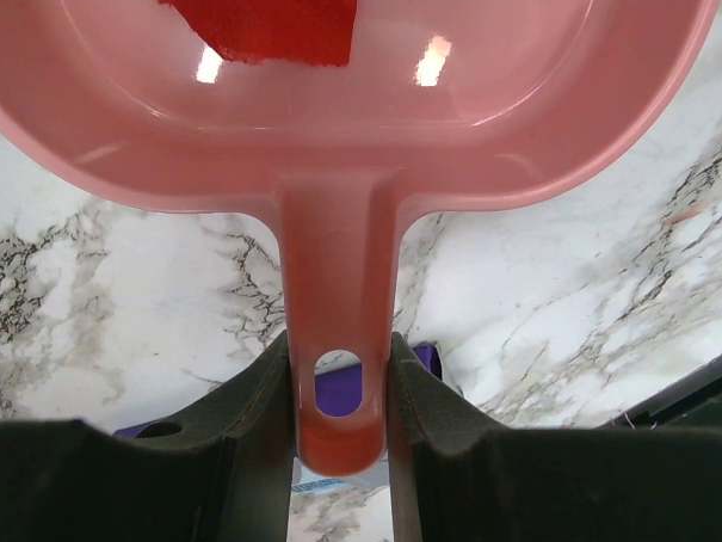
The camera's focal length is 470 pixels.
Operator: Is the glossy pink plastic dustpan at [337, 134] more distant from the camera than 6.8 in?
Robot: No
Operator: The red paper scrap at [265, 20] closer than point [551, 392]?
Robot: Yes
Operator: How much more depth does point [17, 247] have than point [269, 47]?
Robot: 2.2 in farther.
